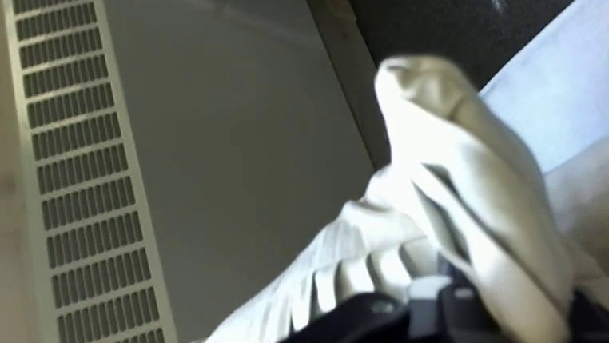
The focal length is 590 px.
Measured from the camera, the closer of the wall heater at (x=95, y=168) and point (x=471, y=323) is point (x=471, y=323).
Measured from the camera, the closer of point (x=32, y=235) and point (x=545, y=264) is point (x=545, y=264).
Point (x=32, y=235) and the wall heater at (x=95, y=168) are 12.1 cm apart.
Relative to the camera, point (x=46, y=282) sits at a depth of 78.9 cm.
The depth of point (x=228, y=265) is 80.4 cm.
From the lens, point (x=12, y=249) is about 89.6 cm away.
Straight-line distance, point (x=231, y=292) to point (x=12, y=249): 34.8 cm.
